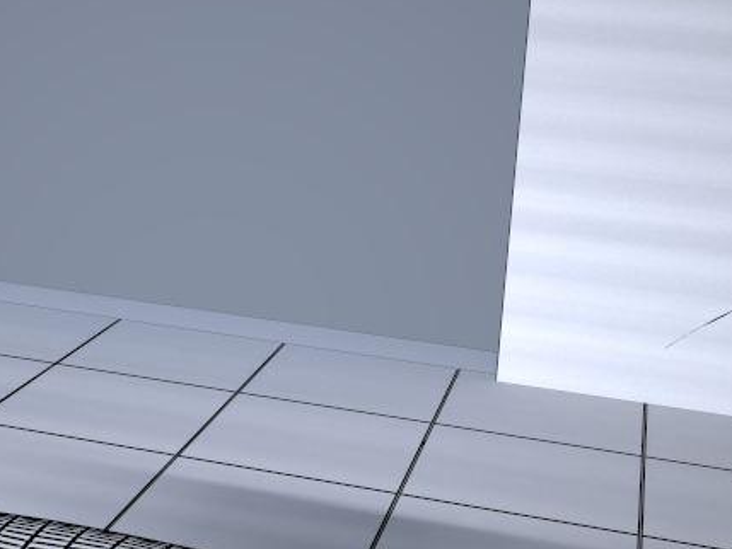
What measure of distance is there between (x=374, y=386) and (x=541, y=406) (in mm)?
521

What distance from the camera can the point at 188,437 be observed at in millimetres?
4259

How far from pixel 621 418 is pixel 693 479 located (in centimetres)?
50

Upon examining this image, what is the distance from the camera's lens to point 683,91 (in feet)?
15.6

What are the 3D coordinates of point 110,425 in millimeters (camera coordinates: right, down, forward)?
(-725, 426, 4289)

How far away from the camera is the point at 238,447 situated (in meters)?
4.22

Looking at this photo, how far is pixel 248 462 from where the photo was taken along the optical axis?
4.12 m

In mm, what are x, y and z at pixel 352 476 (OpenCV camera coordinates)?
(-42, 529, 4099)

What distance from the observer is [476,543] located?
148 inches

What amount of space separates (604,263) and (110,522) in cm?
198

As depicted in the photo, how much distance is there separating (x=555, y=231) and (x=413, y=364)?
67 centimetres

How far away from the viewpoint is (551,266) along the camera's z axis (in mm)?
4961

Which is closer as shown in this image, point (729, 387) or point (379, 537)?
point (379, 537)

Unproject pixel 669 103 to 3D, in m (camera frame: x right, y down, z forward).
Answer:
(0.94, -0.54, 4.78)

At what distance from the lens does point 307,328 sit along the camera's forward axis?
5.50m

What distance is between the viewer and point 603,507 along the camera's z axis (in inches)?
160

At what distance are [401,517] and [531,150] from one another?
1500 mm

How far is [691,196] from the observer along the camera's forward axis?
483 centimetres

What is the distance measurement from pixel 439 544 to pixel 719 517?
0.82m

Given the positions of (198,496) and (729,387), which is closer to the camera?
(198,496)
